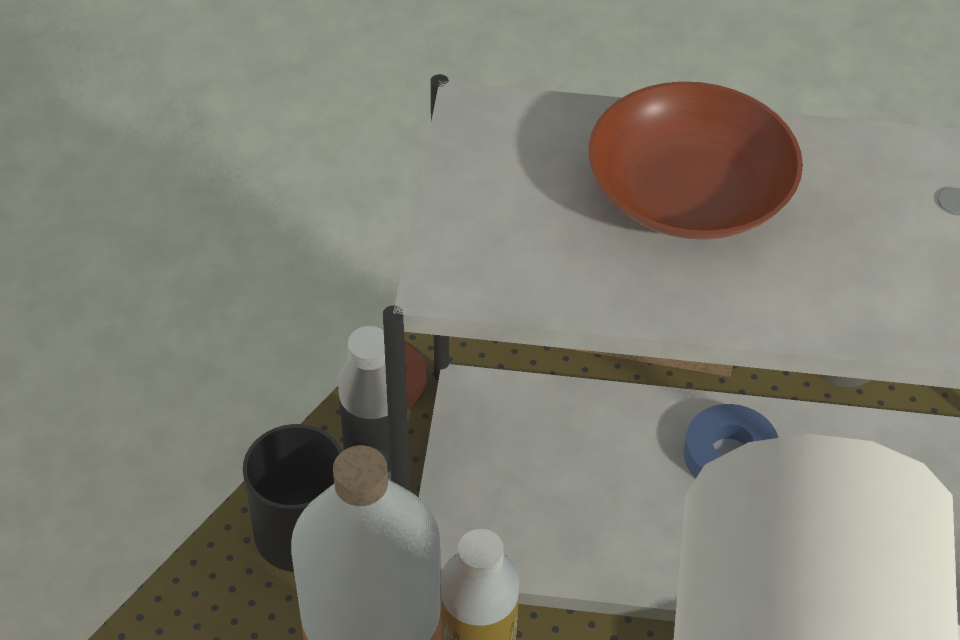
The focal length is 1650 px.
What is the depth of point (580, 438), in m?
1.290
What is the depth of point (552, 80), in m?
2.503
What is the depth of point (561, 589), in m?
1.206
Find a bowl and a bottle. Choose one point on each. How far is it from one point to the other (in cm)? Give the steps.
Bowl: at (695, 159), depth ≈ 104.7 cm
Bottle: at (367, 557), depth ≈ 93.7 cm
Gap in the image plane ≈ 31.0 cm
Depth gap = 104.7 − 93.7 = 11.0 cm
Straight-line distance = √(gap in the image plane² + depth gap²) = √(31.0² + 11.0²) = 32.9 cm
